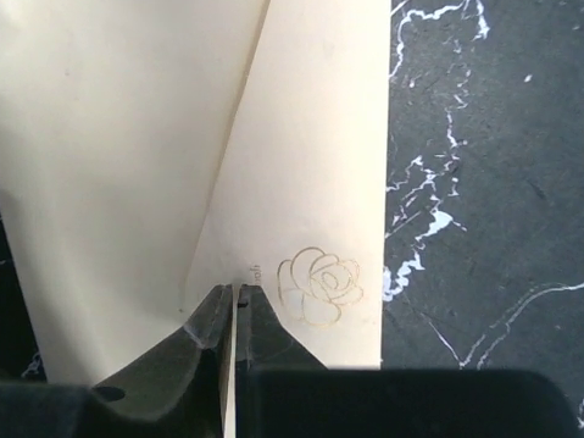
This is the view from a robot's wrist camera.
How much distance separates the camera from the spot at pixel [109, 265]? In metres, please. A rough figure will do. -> Around 0.15 m.
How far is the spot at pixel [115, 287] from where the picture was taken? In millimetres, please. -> Around 157 mm.
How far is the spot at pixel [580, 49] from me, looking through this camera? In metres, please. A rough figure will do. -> Around 0.14 m.
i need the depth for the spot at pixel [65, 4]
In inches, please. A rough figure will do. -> Around 5 in.
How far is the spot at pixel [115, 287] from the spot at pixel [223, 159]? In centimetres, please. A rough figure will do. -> Around 5 cm.
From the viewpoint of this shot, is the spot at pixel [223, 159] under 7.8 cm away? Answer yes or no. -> No.
